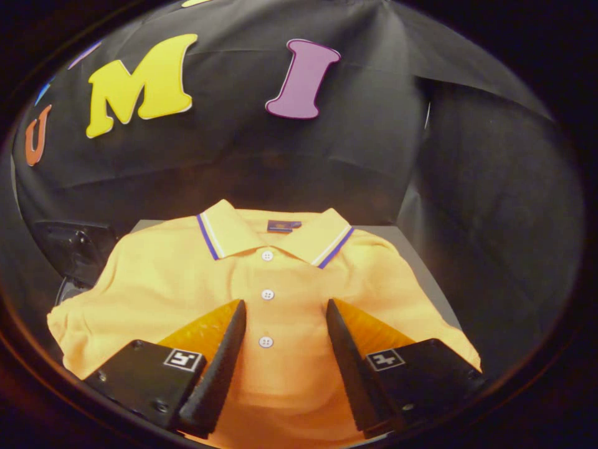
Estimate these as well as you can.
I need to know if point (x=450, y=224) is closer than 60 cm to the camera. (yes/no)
Yes

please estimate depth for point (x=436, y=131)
~37.3 cm

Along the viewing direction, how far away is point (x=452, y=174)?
~37.1 cm

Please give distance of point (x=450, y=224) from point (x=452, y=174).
~14.7 cm

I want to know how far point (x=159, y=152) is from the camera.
~40.8 cm

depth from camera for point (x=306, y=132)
~48.0 cm

